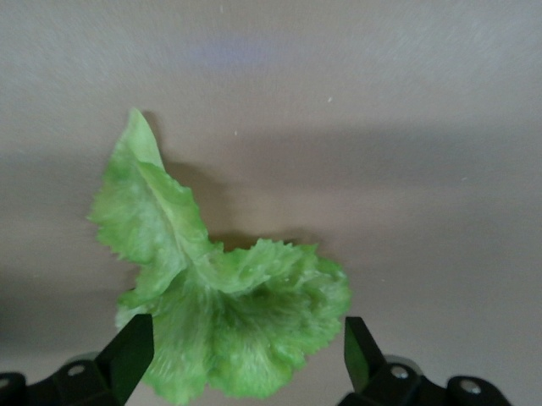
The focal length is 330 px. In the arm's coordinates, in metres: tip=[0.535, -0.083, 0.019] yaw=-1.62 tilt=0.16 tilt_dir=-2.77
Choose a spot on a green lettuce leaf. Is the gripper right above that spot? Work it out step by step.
Green lettuce leaf: pixel (241, 315)
Going straight down, the gripper lands at: (251, 303)
Error right in the image ≈ -0.005 m
Error up in the image ≈ -0.007 m
Image right, in the arm's axes = (cos(yaw), sin(yaw)) = (cos(-1.62), sin(-1.62)) = (-0.049, -0.999)
Image up, in the arm's axes = (-sin(yaw), cos(yaw)) = (0.999, -0.049)
Move = error right * image right + error up * image up = -0.005 * (-0.049, -0.999) + (-0.007) * (0.999, -0.049) = (-0.007, 0.005) m
Goal = tip + move = (0.535, -0.083) + (-0.007, 0.005) = (0.528, -0.078) m
Distance to move = sqrt((-0.007)^2 + 0.005^2) = 0.009 m
Lined up (within 0.02 m)? 0.009 < 0.02, so yes
